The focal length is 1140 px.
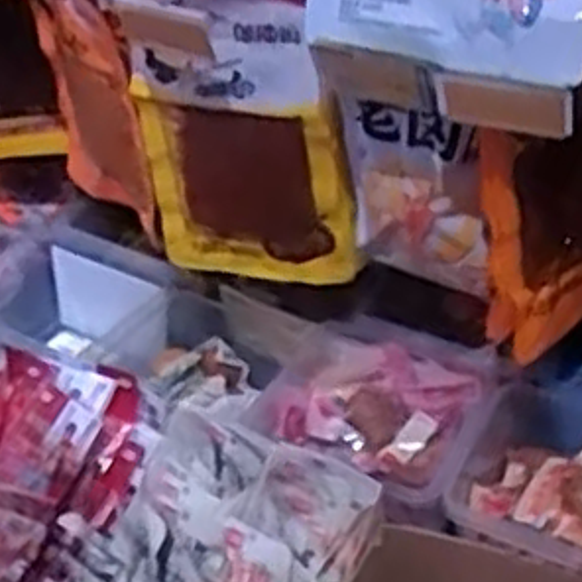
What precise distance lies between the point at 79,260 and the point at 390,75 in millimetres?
712

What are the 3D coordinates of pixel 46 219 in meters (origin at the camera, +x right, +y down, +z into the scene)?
(-0.282, -0.085, 1.357)

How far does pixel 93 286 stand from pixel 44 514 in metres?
0.380

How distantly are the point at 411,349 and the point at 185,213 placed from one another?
257 mm

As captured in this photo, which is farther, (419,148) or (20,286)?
(20,286)

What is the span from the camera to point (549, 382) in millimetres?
1055

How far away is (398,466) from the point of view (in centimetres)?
105.1

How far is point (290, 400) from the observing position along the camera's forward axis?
1114 mm

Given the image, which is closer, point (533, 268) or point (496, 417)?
point (533, 268)

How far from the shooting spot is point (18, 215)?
53.75 inches

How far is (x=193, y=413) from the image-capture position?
1.073m

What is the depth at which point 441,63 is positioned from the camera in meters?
0.730

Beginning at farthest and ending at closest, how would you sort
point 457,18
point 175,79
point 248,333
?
point 248,333 > point 175,79 > point 457,18

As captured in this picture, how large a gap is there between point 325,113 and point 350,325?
300 mm

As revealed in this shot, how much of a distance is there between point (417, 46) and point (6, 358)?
2.031 feet

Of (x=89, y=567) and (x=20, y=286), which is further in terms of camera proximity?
(x=20, y=286)

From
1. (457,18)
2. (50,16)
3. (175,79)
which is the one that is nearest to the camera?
(457,18)

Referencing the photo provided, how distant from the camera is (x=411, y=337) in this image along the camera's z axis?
1.118m

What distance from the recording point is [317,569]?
953 millimetres

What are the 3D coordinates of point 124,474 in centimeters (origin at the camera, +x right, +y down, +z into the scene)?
(-15.5, 17.2, 112.1)

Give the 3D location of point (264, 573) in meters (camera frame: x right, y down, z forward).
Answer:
(-0.020, 0.226, 0.954)

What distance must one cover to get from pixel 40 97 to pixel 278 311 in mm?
324

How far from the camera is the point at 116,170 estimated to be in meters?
1.087
